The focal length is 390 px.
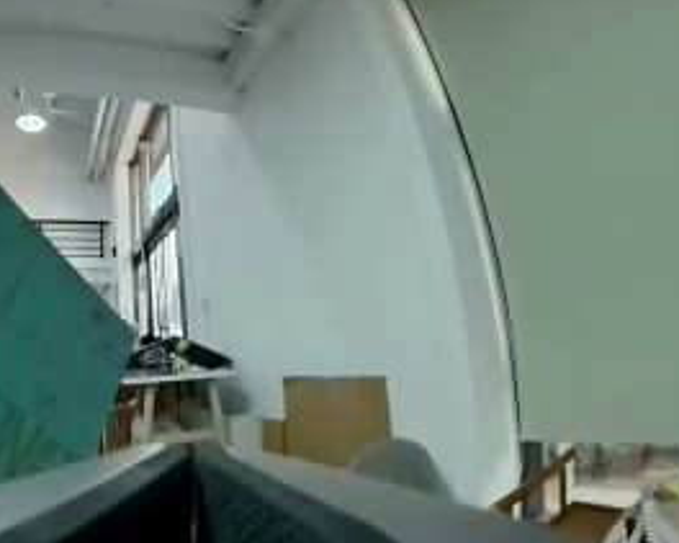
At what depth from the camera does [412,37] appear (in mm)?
1466

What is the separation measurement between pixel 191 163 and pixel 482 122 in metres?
2.32

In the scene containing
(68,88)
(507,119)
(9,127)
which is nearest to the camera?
(507,119)

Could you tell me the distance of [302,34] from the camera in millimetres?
1749

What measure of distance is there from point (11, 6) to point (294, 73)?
1.48 meters

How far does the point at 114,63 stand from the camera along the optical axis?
1.70 meters

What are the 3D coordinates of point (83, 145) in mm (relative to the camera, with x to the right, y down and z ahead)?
(-4443, -2325, 5718)

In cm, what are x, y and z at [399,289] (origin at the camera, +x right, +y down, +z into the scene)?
(20.8, 6.1, 139.8)

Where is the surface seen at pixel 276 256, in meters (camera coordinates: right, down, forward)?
(-0.314, -0.078, 1.991)

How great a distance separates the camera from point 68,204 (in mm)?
5572

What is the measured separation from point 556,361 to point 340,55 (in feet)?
4.51

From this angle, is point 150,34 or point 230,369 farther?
point 230,369

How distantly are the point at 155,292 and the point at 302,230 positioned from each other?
3.67 meters

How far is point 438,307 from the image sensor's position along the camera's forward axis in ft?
4.09

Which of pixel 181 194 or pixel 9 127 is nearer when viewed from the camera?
pixel 181 194

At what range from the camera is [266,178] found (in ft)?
6.72

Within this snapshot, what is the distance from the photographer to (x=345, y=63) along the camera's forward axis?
60.83 inches

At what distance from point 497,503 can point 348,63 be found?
1.54m

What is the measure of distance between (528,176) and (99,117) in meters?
5.87

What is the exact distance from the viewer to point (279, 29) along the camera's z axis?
1.79 m

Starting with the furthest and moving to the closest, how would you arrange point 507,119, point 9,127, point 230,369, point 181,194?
point 9,127, point 181,194, point 230,369, point 507,119

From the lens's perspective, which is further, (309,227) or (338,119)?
(309,227)

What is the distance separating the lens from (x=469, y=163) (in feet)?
4.57
